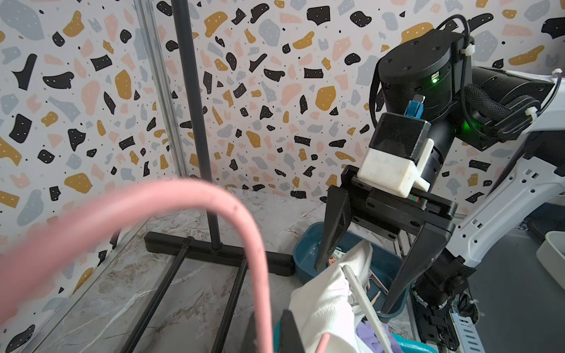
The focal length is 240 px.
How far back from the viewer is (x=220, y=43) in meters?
0.665

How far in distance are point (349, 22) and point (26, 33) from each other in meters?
0.641

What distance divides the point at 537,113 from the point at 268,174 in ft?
2.169

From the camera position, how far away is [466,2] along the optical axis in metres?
0.546

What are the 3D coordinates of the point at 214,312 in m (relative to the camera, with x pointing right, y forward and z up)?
(-0.145, 0.496, -0.270)

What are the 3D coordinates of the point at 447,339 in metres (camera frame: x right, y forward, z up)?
(0.323, 0.472, -0.299)

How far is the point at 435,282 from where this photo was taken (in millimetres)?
483

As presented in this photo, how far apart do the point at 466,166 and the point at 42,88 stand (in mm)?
1027

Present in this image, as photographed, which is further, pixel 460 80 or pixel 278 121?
pixel 278 121

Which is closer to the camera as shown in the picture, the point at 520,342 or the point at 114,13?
the point at 520,342

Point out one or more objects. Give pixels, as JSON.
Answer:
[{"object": "clothespin", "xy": [379, 328]}, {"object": "hanger", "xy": [256, 260]}]

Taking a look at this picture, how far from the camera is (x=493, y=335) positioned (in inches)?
19.57

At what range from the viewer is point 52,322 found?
46.4 cm

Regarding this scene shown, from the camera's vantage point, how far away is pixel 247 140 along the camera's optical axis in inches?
31.28

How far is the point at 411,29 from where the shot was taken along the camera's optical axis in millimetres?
588

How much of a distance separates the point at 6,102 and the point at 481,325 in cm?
97.7

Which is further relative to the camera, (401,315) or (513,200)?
(401,315)

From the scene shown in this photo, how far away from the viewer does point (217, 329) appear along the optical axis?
1.544 ft
